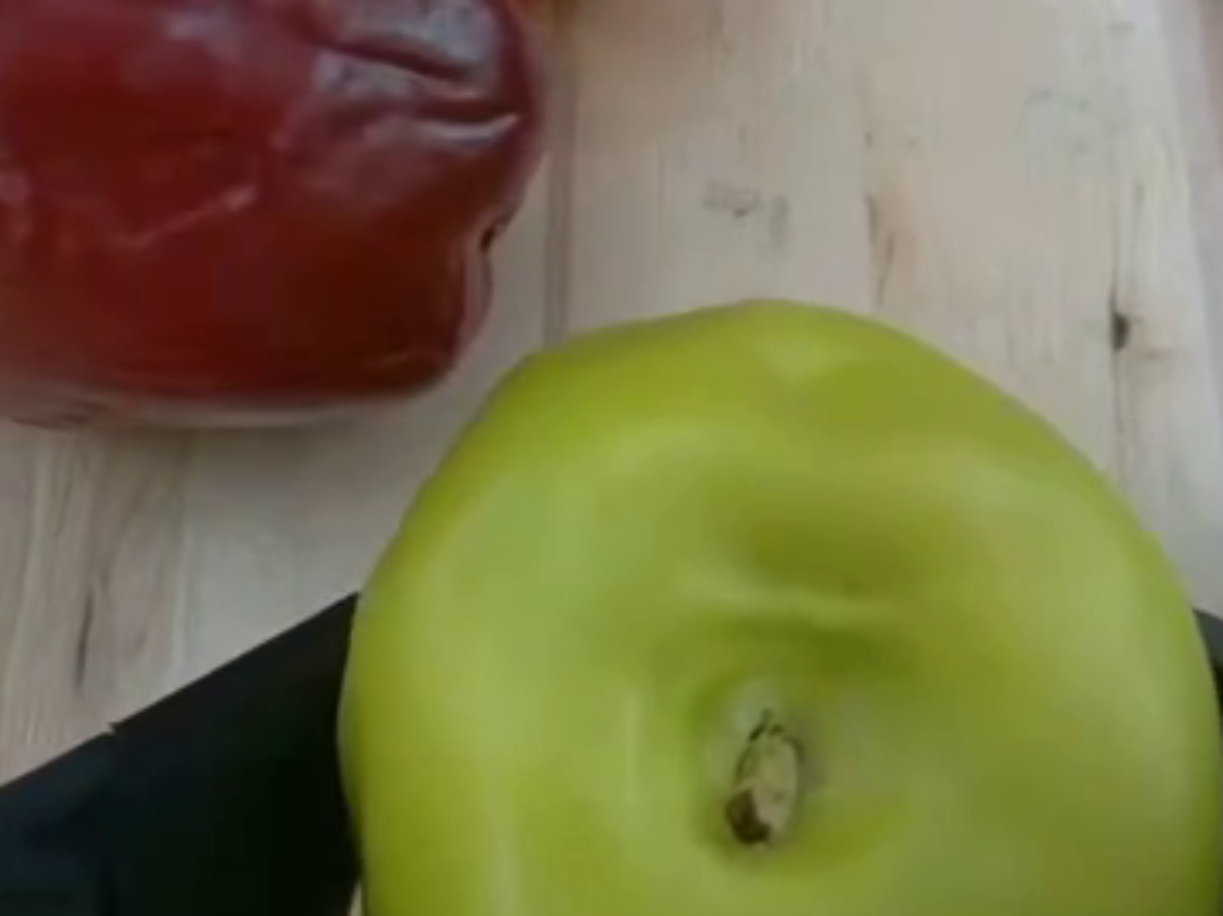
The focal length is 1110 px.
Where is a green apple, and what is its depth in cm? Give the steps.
Location: (785, 692)
Endpoints: (345, 675), (1211, 675)
Size in the image = 1211 - 345 = 866 px
Actual size ≈ 6.1 cm
Depth = focal length · actual size / size in the image = 1110 · 6.1 / 866 = 7.8 cm
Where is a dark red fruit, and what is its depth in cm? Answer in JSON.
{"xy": [69, 97], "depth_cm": 8.2}
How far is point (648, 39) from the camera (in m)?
0.157
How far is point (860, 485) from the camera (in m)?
0.076
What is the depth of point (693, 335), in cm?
8.5
